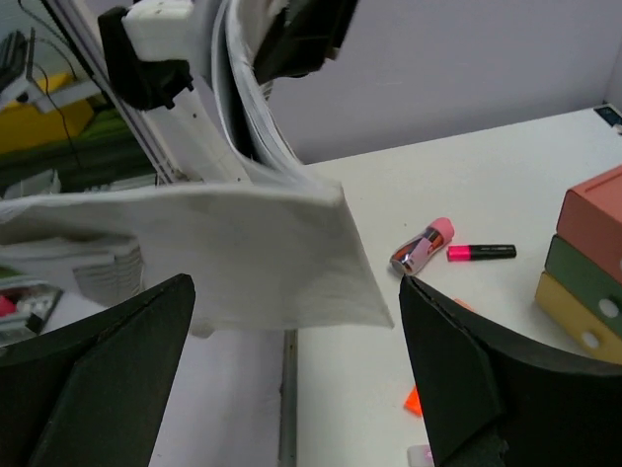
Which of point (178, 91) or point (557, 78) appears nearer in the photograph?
point (178, 91)

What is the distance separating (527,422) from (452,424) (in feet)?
0.116

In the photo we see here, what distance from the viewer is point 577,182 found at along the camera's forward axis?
27.86 inches

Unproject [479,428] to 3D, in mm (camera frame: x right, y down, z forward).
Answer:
(35, 41, 80)

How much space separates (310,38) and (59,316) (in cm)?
78.9

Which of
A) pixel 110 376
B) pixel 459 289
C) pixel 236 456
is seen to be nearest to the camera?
pixel 110 376

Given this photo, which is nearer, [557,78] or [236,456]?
[236,456]

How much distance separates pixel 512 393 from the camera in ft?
0.218

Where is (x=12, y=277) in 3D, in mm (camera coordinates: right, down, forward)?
(-651, 97, 835)

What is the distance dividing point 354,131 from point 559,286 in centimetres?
57.5

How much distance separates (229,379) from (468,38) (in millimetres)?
786

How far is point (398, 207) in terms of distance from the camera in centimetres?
76.9

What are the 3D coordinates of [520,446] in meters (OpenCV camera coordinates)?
(0.037, 0.038, 0.067)

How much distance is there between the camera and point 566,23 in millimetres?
762

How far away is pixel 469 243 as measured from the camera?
668 mm

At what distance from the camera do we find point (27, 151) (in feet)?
10.579

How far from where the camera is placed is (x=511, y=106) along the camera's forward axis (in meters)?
0.885

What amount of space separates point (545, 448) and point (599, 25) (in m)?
0.993

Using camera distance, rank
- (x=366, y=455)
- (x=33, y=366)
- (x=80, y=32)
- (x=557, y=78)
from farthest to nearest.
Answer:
(x=557, y=78) → (x=80, y=32) → (x=366, y=455) → (x=33, y=366)

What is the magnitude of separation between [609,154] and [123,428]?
0.915m

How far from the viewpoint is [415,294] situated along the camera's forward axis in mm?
128

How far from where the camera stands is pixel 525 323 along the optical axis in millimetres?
550

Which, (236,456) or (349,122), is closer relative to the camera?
(236,456)
